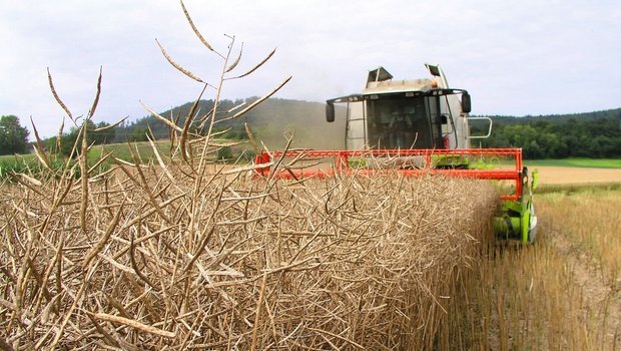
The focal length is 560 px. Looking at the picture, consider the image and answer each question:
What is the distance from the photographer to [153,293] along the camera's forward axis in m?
1.02

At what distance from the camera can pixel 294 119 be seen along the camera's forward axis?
31.2 feet

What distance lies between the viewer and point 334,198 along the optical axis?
2.46m

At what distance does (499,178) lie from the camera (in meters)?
7.42

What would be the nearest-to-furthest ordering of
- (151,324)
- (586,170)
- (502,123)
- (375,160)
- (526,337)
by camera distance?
(151,324) < (375,160) < (526,337) < (586,170) < (502,123)

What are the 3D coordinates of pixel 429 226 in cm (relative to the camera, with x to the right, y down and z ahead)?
(61, 26, 290)

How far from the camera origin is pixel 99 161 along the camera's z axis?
1.30m

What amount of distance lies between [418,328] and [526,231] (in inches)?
228

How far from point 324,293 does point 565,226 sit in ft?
36.7

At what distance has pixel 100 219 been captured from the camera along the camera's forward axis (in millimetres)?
1636

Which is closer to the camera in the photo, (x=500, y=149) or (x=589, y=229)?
(x=500, y=149)

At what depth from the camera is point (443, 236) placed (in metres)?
3.14

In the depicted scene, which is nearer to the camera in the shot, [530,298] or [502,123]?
[530,298]

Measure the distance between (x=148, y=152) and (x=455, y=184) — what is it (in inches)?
158

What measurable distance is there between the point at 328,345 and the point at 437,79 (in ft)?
37.8

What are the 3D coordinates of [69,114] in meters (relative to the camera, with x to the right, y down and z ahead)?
(-0.50, -0.13, 1.17)

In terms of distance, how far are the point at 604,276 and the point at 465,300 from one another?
3.16m

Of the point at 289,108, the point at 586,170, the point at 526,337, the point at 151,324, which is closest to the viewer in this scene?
the point at 151,324

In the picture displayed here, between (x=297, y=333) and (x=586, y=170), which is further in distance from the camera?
(x=586, y=170)

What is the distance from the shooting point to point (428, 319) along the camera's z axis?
2623 millimetres

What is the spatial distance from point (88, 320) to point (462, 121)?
11.4 meters

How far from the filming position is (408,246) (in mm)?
2320

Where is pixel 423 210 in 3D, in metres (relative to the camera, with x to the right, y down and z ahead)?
(0.57, 0.18, 2.88)
